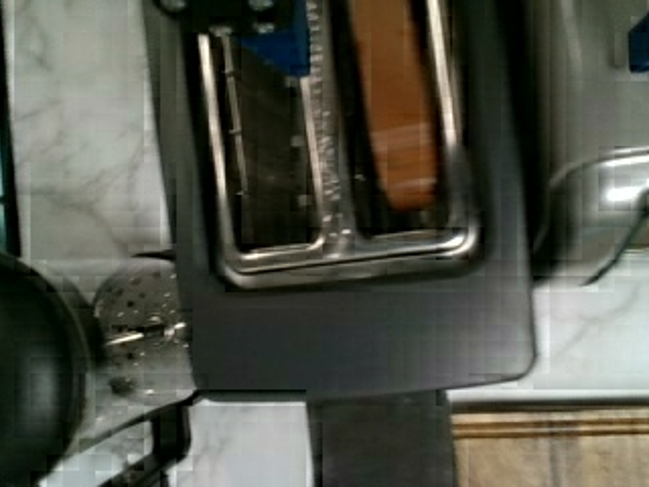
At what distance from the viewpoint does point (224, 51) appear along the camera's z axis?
0.263m

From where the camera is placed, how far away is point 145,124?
444 millimetres

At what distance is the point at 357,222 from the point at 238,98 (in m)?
0.088

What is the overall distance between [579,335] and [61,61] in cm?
40.3

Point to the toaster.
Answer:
[357,325]

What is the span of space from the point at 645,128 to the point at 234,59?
0.170 metres

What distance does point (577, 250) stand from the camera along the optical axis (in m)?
0.212

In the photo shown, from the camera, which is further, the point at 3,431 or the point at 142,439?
the point at 142,439

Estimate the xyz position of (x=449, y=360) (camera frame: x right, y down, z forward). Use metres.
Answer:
(0.044, 0.041, 0.219)

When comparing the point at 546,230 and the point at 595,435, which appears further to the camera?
the point at 595,435

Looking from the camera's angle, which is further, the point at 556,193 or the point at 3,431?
the point at 3,431

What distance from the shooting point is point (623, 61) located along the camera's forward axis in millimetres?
184

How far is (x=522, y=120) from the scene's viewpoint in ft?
0.711

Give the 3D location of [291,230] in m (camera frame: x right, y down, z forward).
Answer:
(-0.018, -0.007, 0.335)

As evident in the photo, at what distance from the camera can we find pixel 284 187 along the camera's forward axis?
1.119 feet

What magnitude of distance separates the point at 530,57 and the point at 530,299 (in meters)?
0.081

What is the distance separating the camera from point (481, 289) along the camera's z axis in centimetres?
21.7

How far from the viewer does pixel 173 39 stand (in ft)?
0.803

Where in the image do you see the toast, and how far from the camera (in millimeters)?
(394, 112), 163 millimeters
